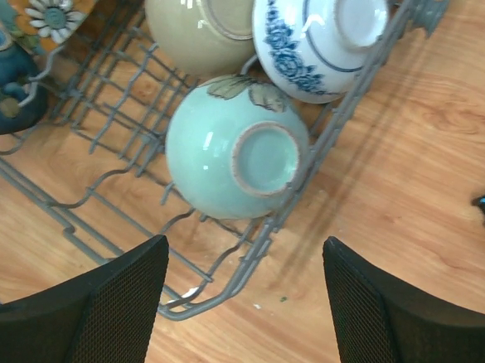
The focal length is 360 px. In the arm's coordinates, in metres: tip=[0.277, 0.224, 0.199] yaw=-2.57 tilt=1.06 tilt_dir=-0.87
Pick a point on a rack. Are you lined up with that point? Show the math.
Rack: pixel (121, 45)
Going straight down, the gripper lands at: (295, 252)
Error right in the picture ≈ -0.186 m
Error up in the picture ≈ 0.224 m
Picture right, in the arm's axes = (cos(yaw), sin(yaw)) = (cos(-2.57), sin(-2.57)) = (-0.841, -0.541)
Picture up, in the arm's axes = (-sin(yaw), cos(yaw)) = (0.541, -0.841)
Move = error right × picture right + error up × picture up = -0.186 × (-0.841, -0.541) + 0.224 × (0.541, -0.841) = (0.278, -0.088) m
Goal = tip + move = (0.277, 0.224) + (0.278, -0.088) = (0.555, 0.136) m
Length of the move = √(0.278² + (-0.088)²) = 0.292 m
Lined up (within 0.02 m)? 0.292 ≥ 0.02, so no
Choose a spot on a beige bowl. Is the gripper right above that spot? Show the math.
Beige bowl: pixel (199, 28)
Going straight down, the gripper lands at: (295, 252)
Error right in the picture ≈ -0.059 m
Error up in the picture ≈ 0.167 m
Picture right, in the arm's axes = (cos(yaw), sin(yaw)) = (cos(-2.57), sin(-2.57)) = (-0.841, -0.541)
Picture up, in the arm's axes = (-sin(yaw), cos(yaw)) = (0.541, -0.841)
Move = error right × picture right + error up × picture up = -0.059 × (-0.841, -0.541) + 0.167 × (0.541, -0.841) = (0.140, -0.109) m
Goal = tip + move = (0.277, 0.224) + (0.140, -0.109) = (0.417, 0.115) m
Length of the move = √(0.140² + (-0.109)²) = 0.177 m
Lined up (within 0.02 m)? 0.177 ≥ 0.02, so no
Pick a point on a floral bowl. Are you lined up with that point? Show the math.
Floral bowl: pixel (317, 36)
Going straight down, the gripper lands at: (295, 252)
Error right in the picture ≈ 0.029 m
Error up in the picture ≈ 0.147 m
Picture right, in the arm's axes = (cos(yaw), sin(yaw)) = (cos(-2.57), sin(-2.57)) = (-0.841, -0.541)
Picture up, in the arm's axes = (-sin(yaw), cos(yaw)) = (0.541, -0.841)
Move = error right × picture right + error up × picture up = 0.029 × (-0.841, -0.541) + 0.147 × (0.541, -0.841) = (0.055, -0.139) m
Goal = tip + move = (0.277, 0.224) + (0.055, -0.139) = (0.332, 0.085) m
Length of the move = √(0.055² + (-0.139)²) = 0.149 m
Lined up (within 0.02 m)? 0.149 ≥ 0.02, so no
